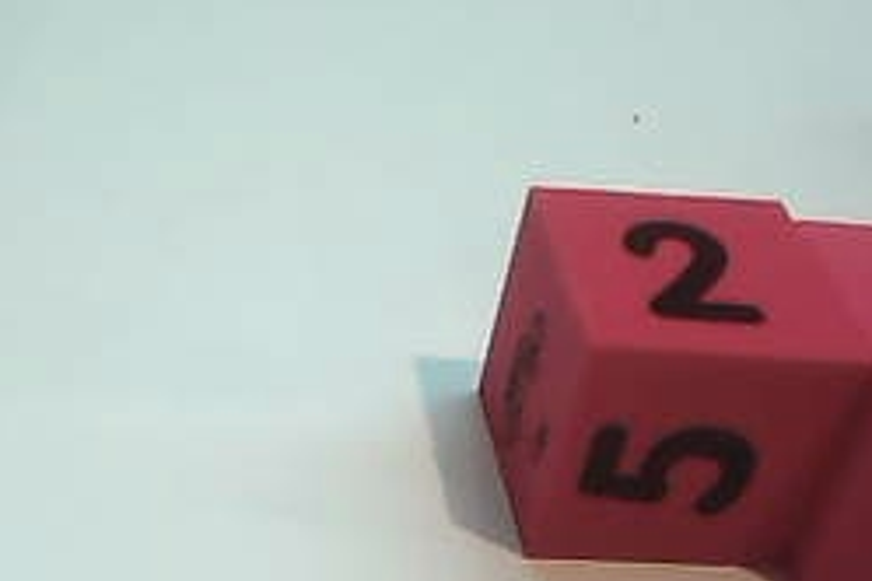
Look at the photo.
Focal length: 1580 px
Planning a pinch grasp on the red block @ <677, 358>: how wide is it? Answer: Around 7.4 cm
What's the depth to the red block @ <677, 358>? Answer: Around 26.7 cm
